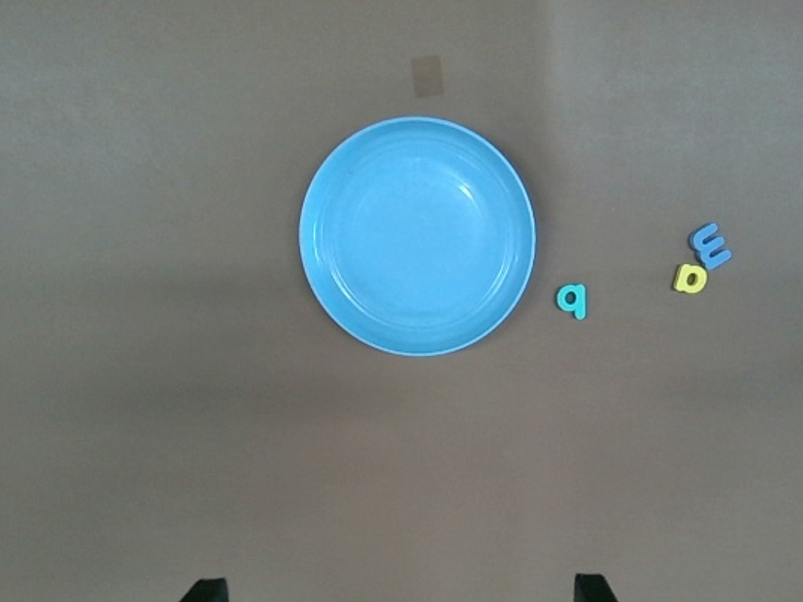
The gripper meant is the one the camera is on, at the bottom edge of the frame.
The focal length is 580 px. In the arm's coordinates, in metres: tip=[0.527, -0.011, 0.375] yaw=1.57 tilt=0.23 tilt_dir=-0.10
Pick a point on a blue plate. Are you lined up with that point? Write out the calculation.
Blue plate: at (418, 236)
Going straight down, the gripper lands at: (439, 303)
Offset right in the image ≈ -0.017 m
Offset up in the image ≈ 0.059 m
Image right, in the arm's axes = (cos(yaw), sin(yaw)) = (cos(1.57), sin(1.57)) = (0.001, 1.000)
Image up, in the arm's axes = (-sin(yaw), cos(yaw)) = (-1.000, 0.001)
Move = offset right · image right + offset up · image up = -0.017 · (0.001, 1.000) + 0.059 · (-1.000, 0.001) = (-0.059, -0.017) m
Target = tip + move = (0.527, -0.011) + (-0.059, -0.017) = (0.468, -0.028) m
Distance to move = √((-0.059)² + (-0.017)²) = 0.061 m
Lined up (within 0.02 m)? 0.061 ≥ 0.02, so no
